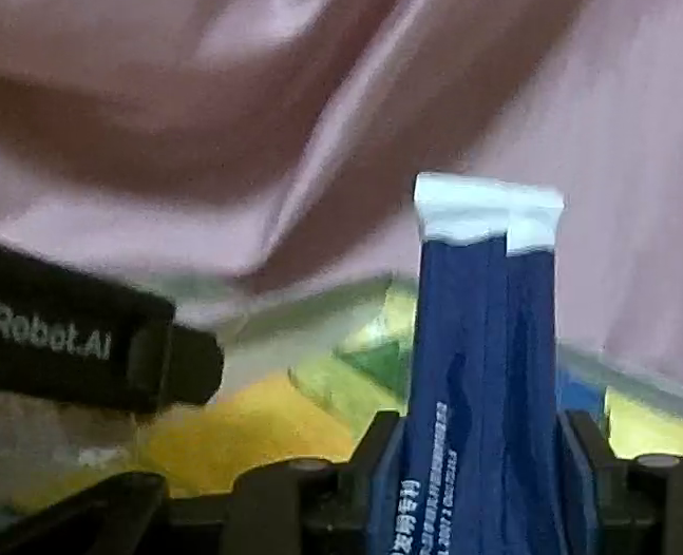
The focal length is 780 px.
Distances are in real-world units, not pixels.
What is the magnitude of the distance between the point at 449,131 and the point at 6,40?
236 millimetres

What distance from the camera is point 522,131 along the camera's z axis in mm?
412

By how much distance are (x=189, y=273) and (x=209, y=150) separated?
2.46 inches

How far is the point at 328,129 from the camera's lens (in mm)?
361

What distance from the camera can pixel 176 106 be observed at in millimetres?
348

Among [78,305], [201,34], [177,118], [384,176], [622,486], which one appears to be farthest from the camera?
[384,176]

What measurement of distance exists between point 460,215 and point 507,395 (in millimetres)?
56

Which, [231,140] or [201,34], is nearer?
[201,34]

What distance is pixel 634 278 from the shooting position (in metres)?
0.39

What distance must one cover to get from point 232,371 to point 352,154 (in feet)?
0.43

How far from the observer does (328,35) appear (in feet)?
1.12

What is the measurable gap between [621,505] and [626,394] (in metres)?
0.24

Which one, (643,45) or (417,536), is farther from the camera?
(643,45)

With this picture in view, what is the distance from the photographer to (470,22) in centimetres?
35.5

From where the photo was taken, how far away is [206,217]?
1.303 feet

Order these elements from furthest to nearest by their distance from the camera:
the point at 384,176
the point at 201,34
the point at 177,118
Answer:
the point at 384,176 → the point at 177,118 → the point at 201,34

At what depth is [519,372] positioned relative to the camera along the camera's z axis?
0.434 ft

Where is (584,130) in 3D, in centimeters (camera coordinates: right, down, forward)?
(12.8, -7.8, 39.6)

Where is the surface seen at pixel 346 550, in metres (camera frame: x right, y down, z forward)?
(0.000, 0.034, 0.095)

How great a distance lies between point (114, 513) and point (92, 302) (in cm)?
4.8

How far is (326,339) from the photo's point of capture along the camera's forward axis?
34.7cm

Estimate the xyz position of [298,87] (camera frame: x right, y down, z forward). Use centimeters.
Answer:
(-2.1, -8.8, 35.6)

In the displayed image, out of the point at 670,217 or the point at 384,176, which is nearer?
the point at 670,217
